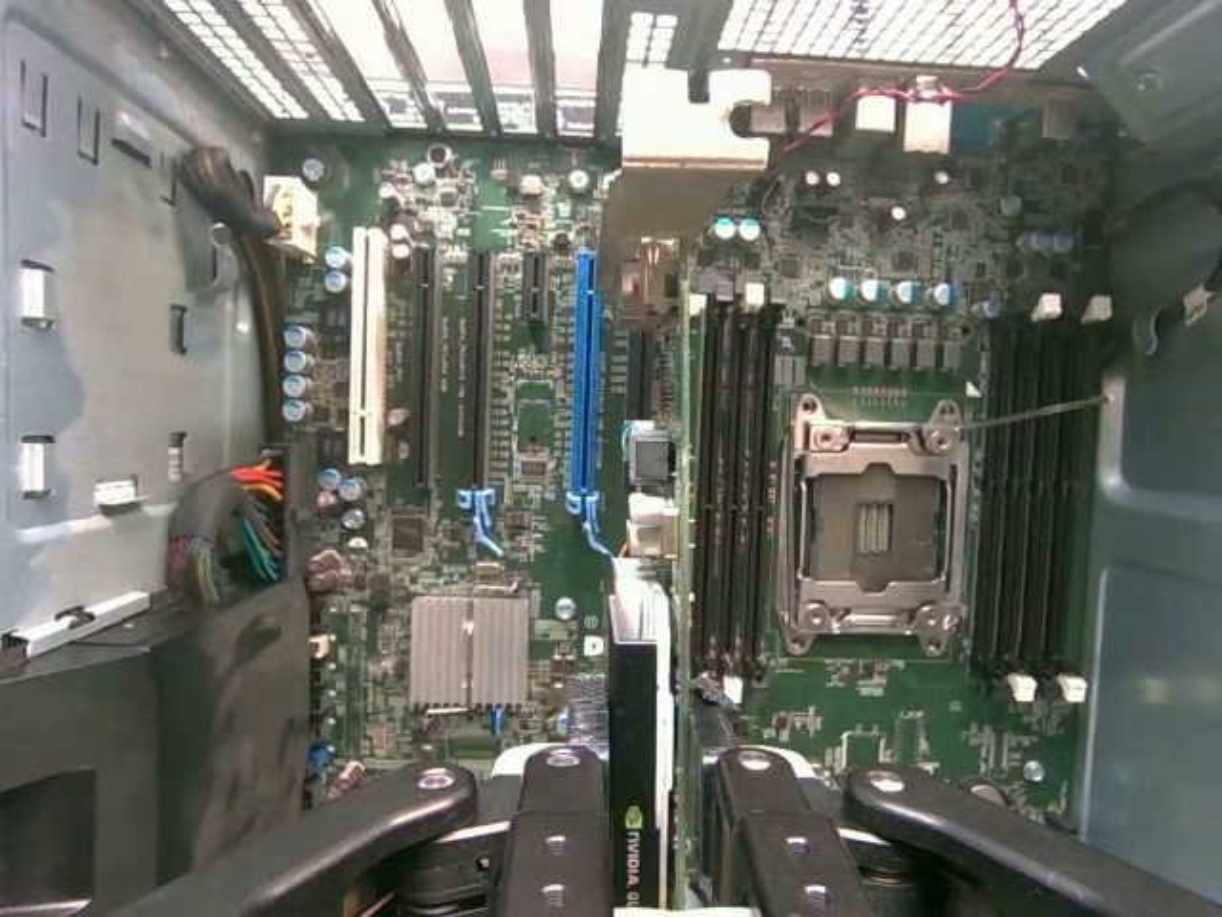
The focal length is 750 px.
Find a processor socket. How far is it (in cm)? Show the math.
Position in the image: (871, 520)
Endpoints: (868, 635), (875, 423)
Apparent size = sqrt((875 - 868)^2 + (635 - 423)^2) = 212 px
Real size: about 8.4 cm
Distance from the camera = focal length * real size / apparent size = 750 * 8.4 / 212 = 29.7 cm
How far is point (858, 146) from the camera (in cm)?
27.7
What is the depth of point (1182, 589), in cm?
25.9
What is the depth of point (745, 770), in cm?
10.4
